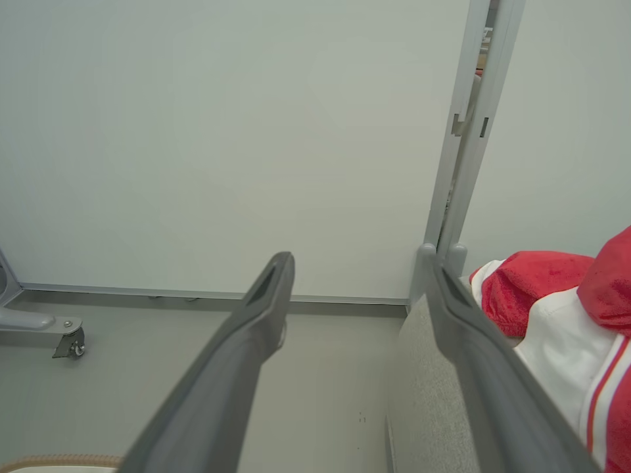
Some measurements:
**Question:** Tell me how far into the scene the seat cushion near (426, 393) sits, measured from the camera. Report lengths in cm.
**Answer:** I'd say 33.4 centimeters.

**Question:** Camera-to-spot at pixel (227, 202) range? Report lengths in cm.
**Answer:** Approximately 66.6 centimeters.

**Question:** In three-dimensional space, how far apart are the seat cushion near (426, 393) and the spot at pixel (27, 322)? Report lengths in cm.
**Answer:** Straight line: 79.6 centimeters.

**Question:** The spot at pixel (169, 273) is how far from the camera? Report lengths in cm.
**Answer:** 76.4 centimeters.

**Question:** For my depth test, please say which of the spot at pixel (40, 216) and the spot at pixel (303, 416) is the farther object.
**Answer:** the spot at pixel (40, 216)

